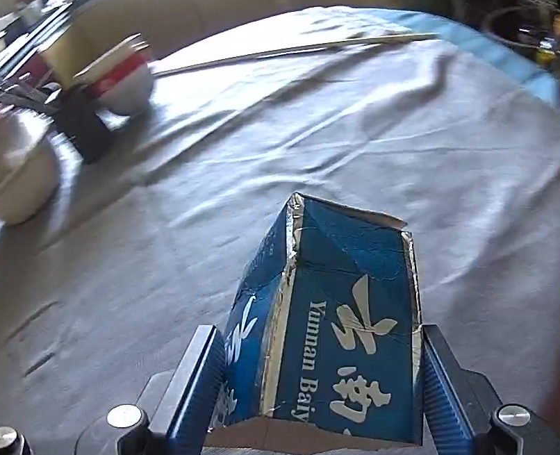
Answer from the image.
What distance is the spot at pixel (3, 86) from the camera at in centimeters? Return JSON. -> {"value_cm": 50.6}
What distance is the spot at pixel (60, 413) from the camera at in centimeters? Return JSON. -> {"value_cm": 31.3}
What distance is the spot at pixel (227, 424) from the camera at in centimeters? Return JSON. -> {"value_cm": 10.0}
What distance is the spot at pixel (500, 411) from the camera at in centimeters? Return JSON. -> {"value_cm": 7.2}
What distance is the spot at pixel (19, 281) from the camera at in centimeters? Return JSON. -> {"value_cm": 47.0}
